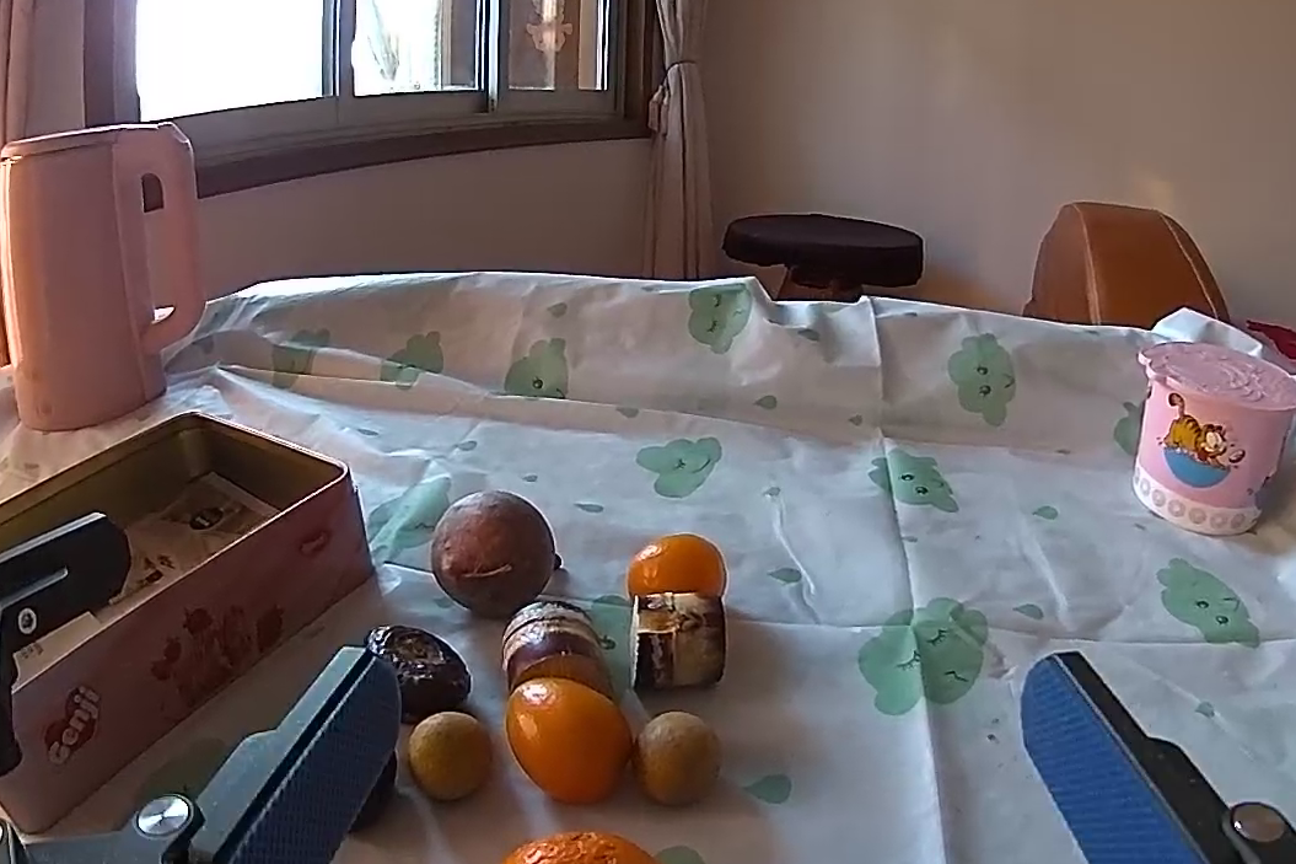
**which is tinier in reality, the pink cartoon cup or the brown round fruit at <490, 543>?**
the brown round fruit

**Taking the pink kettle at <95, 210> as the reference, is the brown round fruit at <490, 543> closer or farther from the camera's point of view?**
closer

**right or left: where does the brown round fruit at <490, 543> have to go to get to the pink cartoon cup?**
right

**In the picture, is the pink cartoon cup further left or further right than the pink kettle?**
right

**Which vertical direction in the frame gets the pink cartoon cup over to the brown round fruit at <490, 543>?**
down

